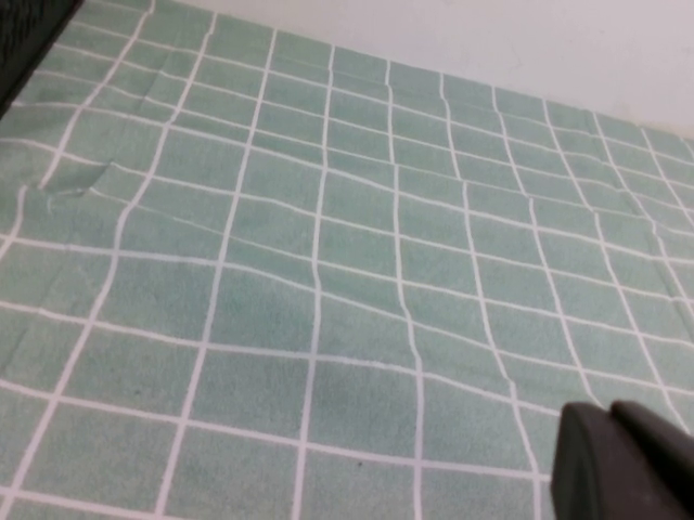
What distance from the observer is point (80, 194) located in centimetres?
32.5

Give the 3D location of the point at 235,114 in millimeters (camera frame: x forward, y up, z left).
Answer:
(417, 98, 65)

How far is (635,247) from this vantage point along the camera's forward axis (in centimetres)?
43.4

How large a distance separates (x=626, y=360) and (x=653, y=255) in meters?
0.110

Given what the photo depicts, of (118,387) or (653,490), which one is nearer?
(653,490)

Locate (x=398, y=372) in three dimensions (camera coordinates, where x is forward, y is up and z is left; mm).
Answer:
(304, -49, -28)

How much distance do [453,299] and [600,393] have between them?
0.282ft

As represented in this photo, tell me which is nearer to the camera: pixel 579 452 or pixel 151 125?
pixel 579 452

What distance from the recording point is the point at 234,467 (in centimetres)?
25.3

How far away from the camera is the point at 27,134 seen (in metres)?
0.341

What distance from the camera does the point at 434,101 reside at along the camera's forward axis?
1.648 feet

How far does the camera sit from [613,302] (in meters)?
0.387

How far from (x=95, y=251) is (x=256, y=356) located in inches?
3.54

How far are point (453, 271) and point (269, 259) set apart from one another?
0.349 feet

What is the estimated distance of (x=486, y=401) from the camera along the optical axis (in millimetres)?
306

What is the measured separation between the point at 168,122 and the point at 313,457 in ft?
0.737

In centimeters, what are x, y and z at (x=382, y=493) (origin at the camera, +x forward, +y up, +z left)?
(26.2, -9.0, -1.7)

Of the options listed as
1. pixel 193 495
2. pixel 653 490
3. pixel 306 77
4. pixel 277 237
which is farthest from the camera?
pixel 306 77

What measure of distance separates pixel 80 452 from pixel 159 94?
242 mm

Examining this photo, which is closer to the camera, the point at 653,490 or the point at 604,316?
the point at 653,490

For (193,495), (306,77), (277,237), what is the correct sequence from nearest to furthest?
(193,495), (277,237), (306,77)

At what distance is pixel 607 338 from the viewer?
36.2 cm

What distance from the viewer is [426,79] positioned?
52.3 centimetres
